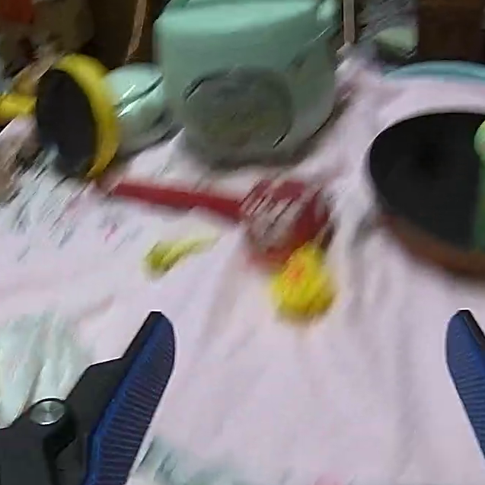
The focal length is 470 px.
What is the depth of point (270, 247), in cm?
39.9
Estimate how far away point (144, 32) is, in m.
1.156
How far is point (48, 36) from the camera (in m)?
1.991
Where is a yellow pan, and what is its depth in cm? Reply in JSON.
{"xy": [71, 104], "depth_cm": 53.7}
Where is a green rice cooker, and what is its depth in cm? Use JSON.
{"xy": [240, 39], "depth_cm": 45.6}
